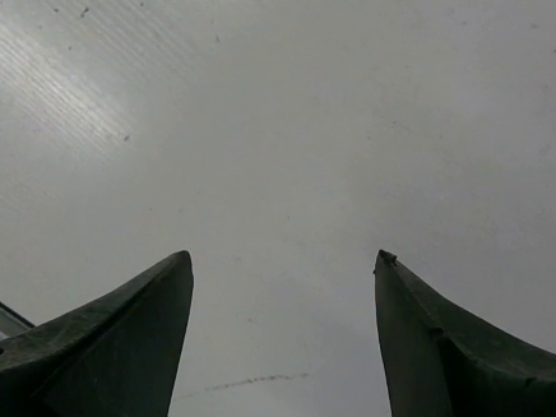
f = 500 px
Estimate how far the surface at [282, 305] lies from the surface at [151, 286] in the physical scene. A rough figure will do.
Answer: 22 cm
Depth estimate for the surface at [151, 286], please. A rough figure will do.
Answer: 12 cm
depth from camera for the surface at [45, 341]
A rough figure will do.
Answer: 8 cm
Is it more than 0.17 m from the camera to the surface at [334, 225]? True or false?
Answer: true
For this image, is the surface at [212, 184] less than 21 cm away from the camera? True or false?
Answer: false
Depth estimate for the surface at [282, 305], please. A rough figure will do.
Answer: 33 cm
